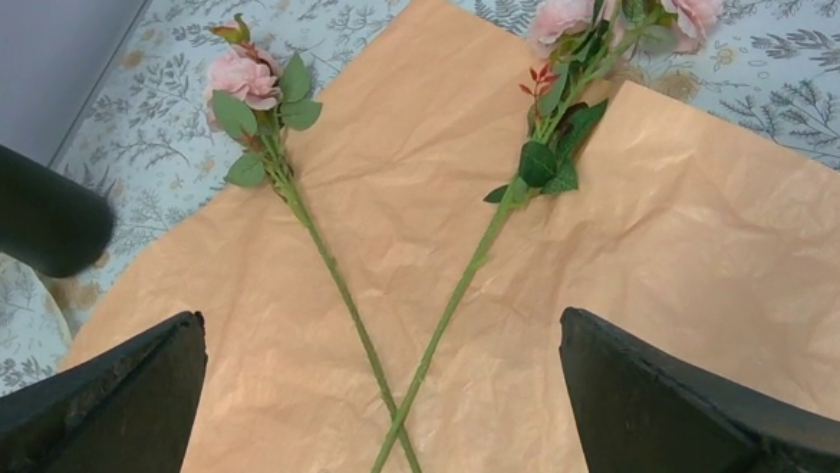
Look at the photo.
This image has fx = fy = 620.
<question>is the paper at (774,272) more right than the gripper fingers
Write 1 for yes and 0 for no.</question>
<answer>1</answer>
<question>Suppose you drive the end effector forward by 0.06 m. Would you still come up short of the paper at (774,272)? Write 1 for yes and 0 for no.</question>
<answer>1</answer>
